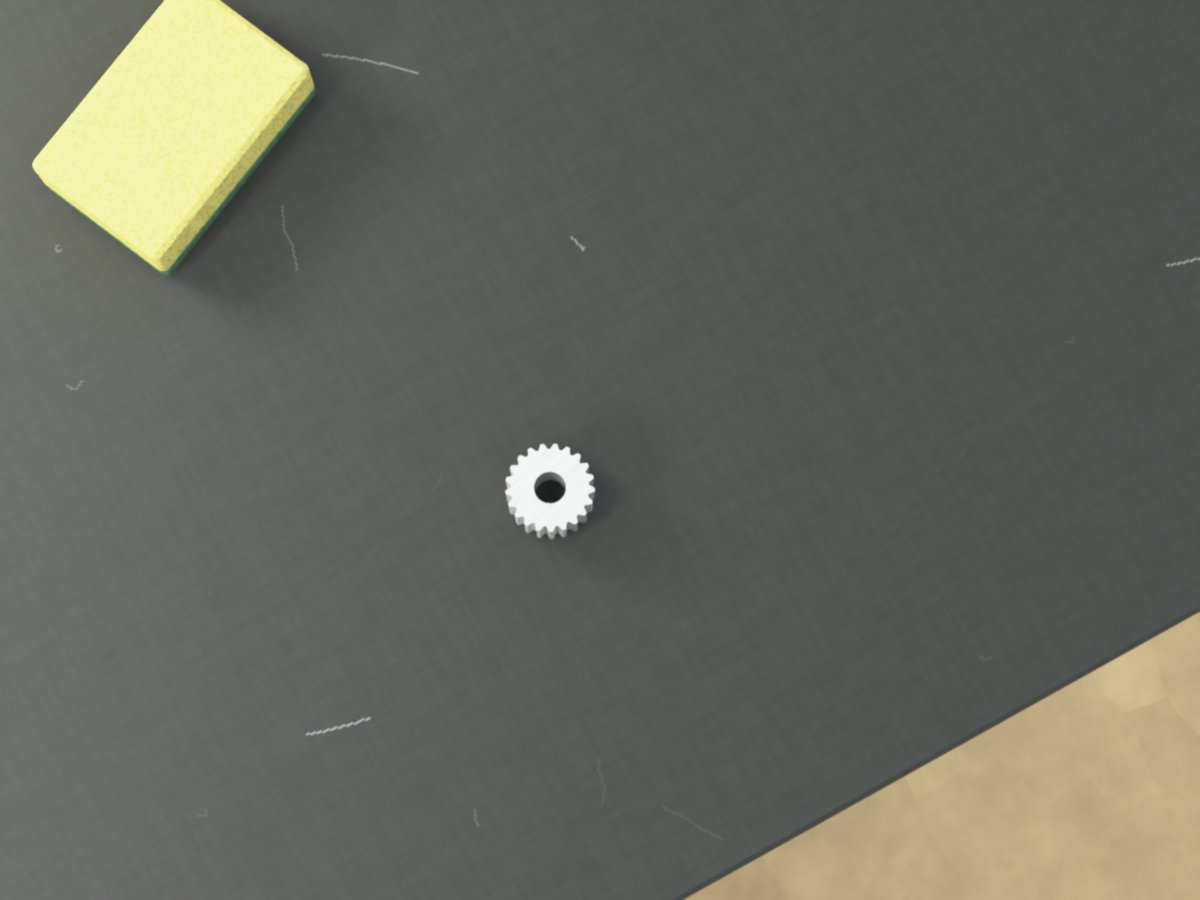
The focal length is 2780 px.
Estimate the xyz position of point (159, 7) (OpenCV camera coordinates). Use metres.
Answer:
(-0.156, -0.157, 0.988)

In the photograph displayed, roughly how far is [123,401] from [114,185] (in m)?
0.077

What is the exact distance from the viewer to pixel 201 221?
3.245 feet

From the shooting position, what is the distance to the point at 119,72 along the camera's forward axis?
0.982 metres

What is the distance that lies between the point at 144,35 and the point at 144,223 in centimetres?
6.8

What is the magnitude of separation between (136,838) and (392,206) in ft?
0.794

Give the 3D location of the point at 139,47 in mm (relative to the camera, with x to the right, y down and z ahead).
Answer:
(-163, -142, 984)

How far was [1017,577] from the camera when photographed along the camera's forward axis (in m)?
0.984

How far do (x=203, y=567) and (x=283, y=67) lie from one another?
0.587ft

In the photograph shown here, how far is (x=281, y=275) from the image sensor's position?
1000 millimetres

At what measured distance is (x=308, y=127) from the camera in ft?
3.310

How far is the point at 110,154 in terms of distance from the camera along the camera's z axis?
0.978 meters

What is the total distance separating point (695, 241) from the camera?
1.003 meters

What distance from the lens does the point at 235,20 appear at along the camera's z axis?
98.6 centimetres
